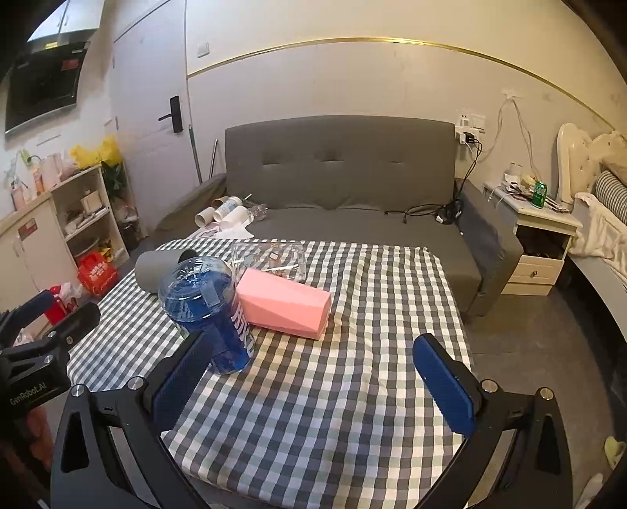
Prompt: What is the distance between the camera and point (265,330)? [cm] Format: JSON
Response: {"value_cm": 27.1}

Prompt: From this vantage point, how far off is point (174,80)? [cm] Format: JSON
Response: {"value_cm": 101.2}

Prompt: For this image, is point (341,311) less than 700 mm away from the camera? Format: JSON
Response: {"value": true}

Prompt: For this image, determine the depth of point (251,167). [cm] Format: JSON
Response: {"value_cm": 113.7}

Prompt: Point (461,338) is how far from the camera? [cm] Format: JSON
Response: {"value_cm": 23.2}

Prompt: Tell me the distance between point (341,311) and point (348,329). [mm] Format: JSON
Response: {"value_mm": 30}

